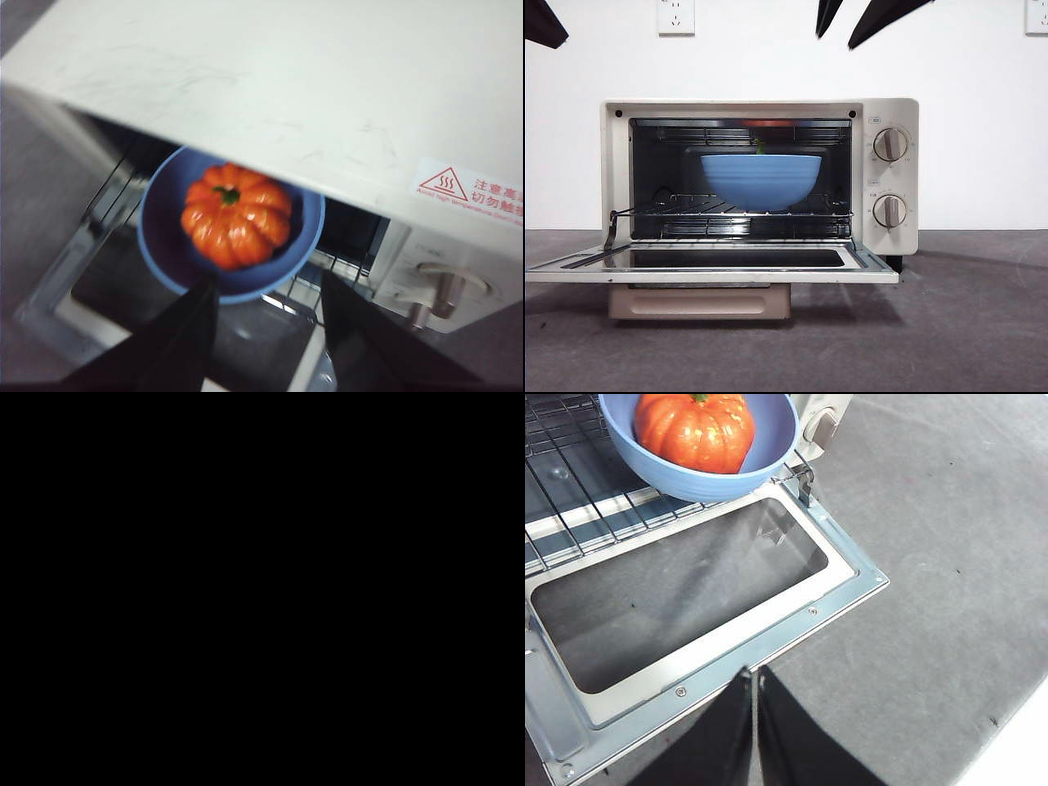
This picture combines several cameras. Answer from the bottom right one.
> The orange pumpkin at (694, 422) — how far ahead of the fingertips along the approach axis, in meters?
0.194
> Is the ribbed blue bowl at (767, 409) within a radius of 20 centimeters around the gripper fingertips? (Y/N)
N
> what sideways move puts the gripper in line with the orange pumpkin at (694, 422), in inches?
left 1.6
